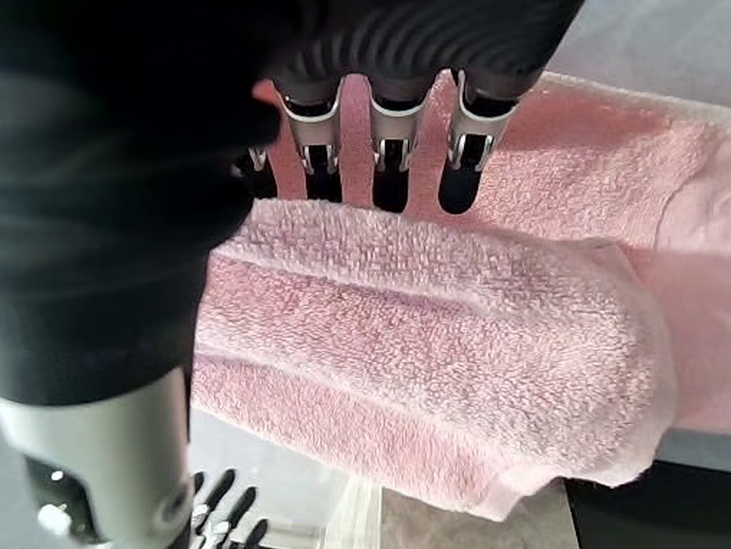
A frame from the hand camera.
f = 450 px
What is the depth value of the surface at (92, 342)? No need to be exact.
That's 6 centimetres.

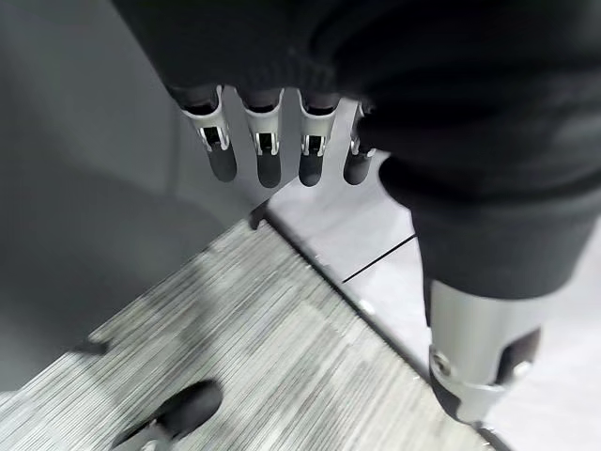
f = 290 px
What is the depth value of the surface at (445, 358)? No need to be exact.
That's 10 centimetres.

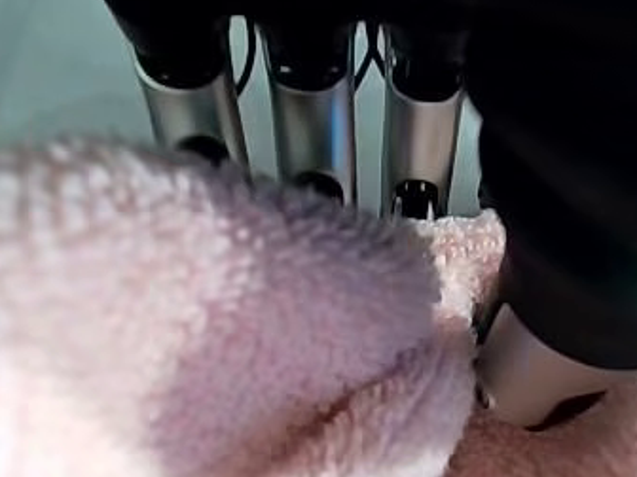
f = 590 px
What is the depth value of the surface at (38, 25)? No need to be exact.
That's 17 centimetres.

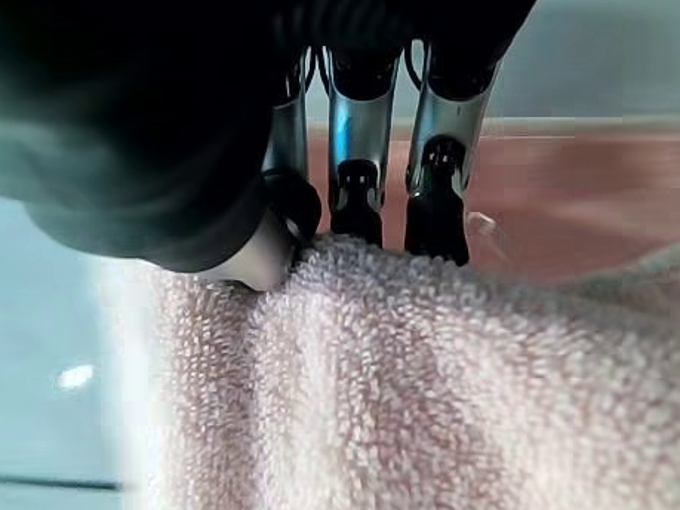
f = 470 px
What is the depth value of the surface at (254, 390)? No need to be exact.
That's 10 centimetres.

